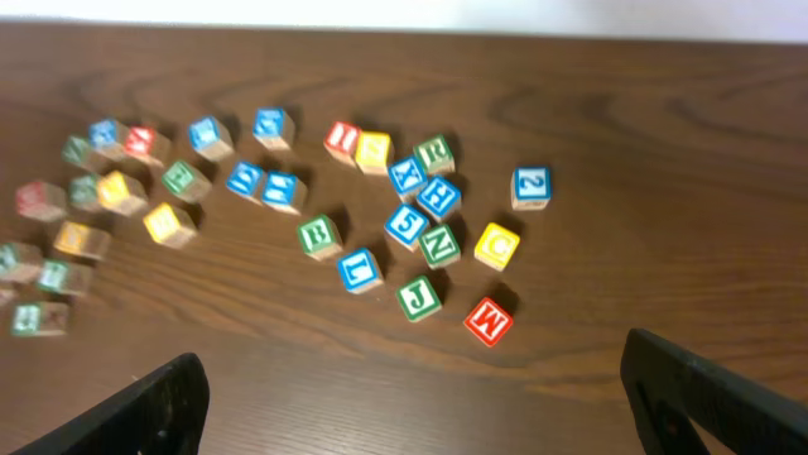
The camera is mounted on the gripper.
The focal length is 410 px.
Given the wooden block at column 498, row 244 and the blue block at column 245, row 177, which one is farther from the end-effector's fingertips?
The blue block
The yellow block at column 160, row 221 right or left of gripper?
Left
